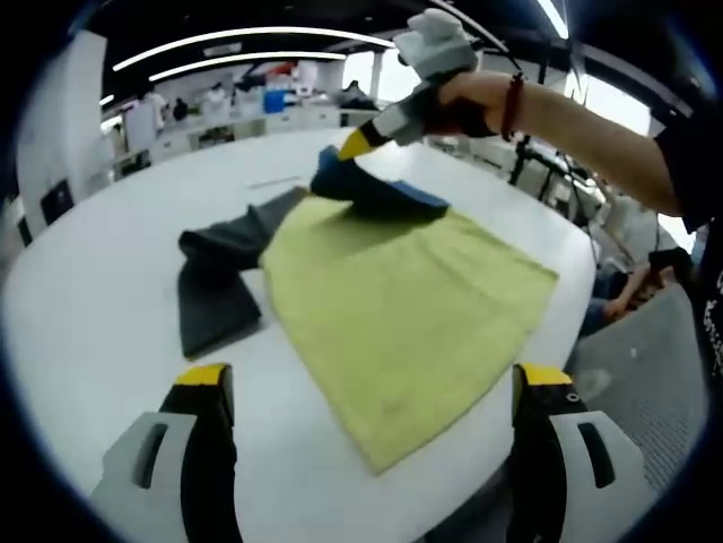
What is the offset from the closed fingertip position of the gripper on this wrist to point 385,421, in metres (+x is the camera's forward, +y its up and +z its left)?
(0.025, -0.062, -0.014)

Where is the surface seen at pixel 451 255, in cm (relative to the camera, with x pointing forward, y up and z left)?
(31.2, 1.6, -10.9)

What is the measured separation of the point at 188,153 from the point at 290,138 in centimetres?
154.3

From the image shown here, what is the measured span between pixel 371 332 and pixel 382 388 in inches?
2.16

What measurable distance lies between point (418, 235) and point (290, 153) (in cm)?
52.1

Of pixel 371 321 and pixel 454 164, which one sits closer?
pixel 371 321

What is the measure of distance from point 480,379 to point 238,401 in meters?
0.201

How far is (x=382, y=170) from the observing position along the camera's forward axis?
56.5 cm

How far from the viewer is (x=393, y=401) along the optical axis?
162mm

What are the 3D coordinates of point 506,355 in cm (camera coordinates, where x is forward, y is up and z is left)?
(19.8, -8.8, -13.4)

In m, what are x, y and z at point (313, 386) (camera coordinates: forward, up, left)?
(0.166, -0.092, 0.044)

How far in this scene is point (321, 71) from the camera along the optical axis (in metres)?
4.477

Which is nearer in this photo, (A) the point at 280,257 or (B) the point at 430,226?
(A) the point at 280,257

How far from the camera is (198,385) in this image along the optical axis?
0.072 metres

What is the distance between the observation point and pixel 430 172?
1.989 feet

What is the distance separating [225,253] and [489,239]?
1.246ft

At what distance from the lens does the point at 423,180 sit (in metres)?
0.542

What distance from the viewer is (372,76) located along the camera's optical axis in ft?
14.673

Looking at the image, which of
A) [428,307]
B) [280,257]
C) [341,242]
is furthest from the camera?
[341,242]

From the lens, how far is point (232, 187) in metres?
0.431

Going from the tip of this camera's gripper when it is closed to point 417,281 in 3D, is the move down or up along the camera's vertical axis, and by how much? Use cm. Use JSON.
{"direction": "up", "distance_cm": 3.4}

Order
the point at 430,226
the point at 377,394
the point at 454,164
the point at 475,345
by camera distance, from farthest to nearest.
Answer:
the point at 454,164, the point at 430,226, the point at 475,345, the point at 377,394

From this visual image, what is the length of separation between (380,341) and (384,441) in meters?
0.089

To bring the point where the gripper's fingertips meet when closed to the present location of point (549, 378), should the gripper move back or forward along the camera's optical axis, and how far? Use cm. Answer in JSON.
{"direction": "back", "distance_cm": 5.2}

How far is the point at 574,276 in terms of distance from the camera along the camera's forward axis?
1.034ft

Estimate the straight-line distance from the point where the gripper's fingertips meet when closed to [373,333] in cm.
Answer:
8.6

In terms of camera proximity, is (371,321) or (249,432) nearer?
(249,432)
